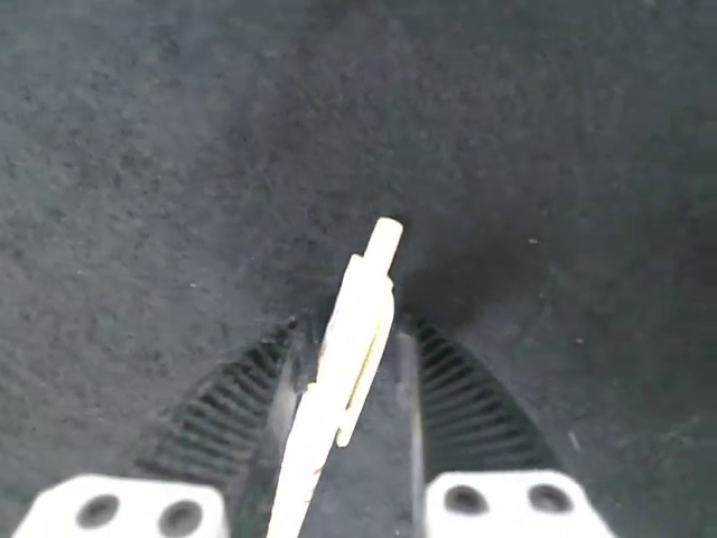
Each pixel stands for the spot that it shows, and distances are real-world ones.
> Kindly provide the distance between pixel (576, 226) and pixel (621, 309).
26mm
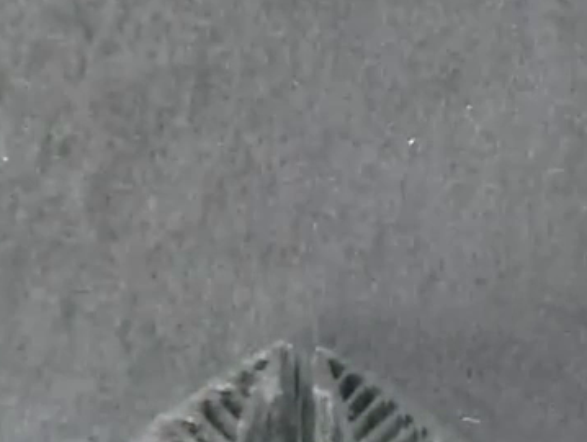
> Kindly provide the distance between pixel (411, 246) and pixel (260, 125).
42mm
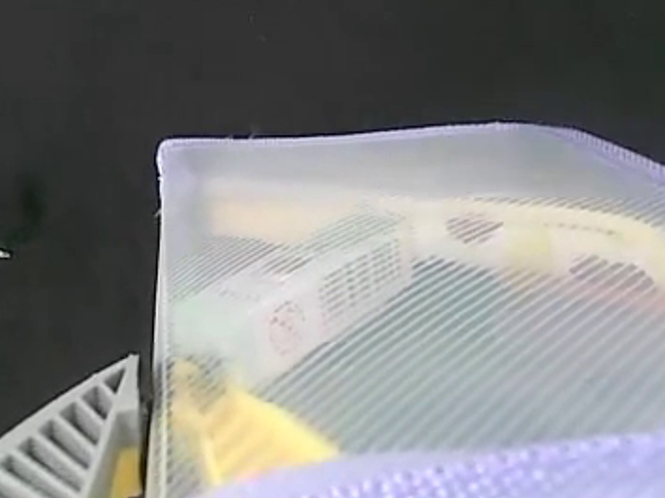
> Kindly provide the distance between pixel (72, 352) and pixel (391, 113).
143mm
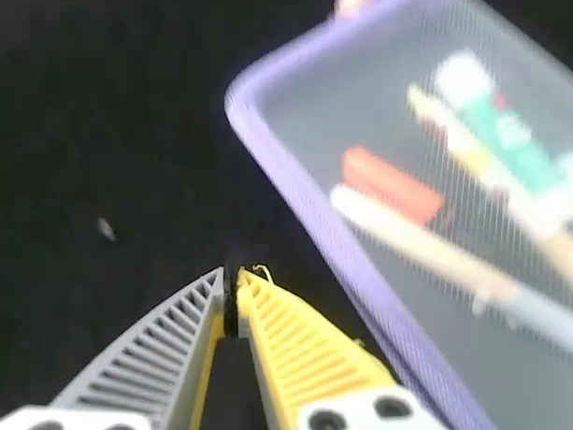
> Kindly provide the distance between pixel (421, 226) and pixel (77, 278).
187mm
